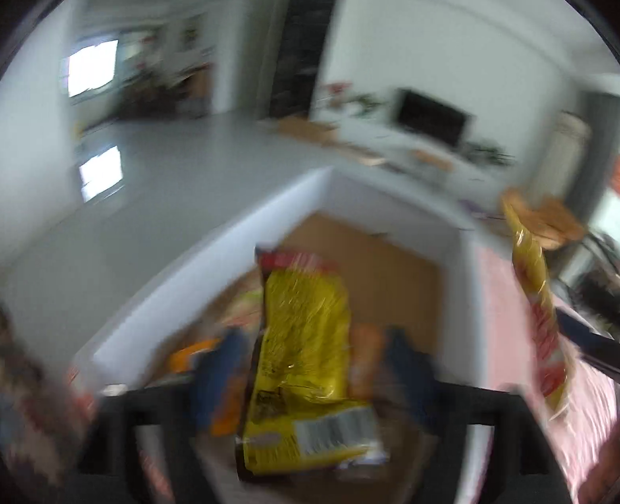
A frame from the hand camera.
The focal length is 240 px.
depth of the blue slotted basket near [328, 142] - no blue slotted basket in view
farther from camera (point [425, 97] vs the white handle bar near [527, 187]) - can't see any white handle bar
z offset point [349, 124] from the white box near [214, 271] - 2.32 m
